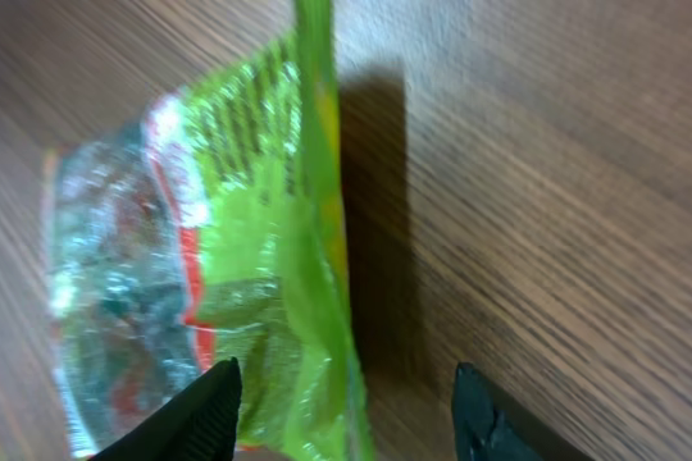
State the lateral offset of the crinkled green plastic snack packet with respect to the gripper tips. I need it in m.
0.049 meters to the left.

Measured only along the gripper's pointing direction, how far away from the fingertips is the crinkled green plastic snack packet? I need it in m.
Around 0.048 meters.

